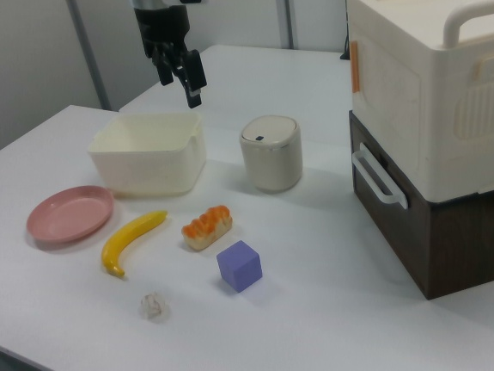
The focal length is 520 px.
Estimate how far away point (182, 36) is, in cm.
77.9
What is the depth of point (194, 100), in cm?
82.7
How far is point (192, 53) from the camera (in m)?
0.770
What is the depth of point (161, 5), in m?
0.728
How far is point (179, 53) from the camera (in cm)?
78.4
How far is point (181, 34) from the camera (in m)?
0.776
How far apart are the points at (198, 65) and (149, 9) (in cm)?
10.4
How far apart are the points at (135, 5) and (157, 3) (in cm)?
3.5
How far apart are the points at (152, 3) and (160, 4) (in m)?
0.011
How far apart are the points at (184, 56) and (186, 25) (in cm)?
5.3
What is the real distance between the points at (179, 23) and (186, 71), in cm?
6.9
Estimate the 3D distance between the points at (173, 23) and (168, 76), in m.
0.151
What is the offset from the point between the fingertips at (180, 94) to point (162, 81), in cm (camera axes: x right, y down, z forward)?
-3.4, -2.4, 1.7
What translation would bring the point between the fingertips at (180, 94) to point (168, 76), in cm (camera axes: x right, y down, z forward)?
-2.4, -3.4, 2.0
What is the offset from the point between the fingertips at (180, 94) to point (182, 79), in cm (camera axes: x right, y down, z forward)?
1.5, -1.3, -7.0
